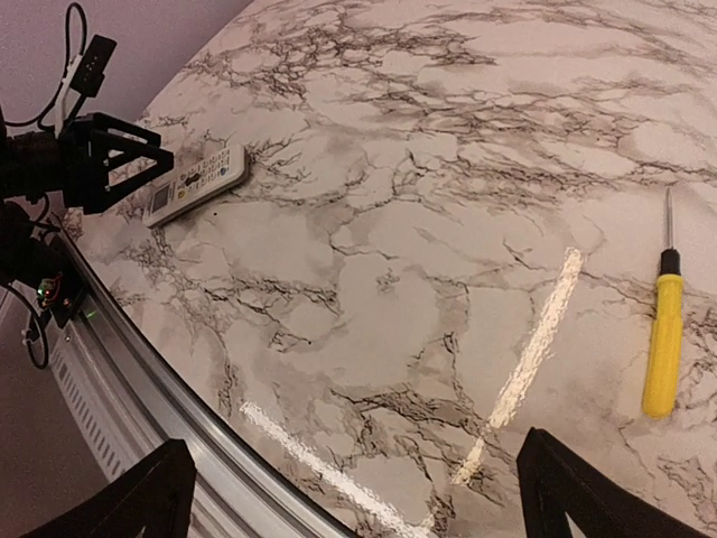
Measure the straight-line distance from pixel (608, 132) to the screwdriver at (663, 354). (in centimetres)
17.5 cm

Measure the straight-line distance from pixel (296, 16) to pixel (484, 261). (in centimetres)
50.4 cm

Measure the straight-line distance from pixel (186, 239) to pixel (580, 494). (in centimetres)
37.0 cm

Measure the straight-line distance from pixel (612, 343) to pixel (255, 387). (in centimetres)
23.3 cm

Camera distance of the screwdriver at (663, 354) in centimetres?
15.8 cm

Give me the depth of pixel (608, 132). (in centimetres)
24.1 cm

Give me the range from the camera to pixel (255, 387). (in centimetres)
25.8 cm

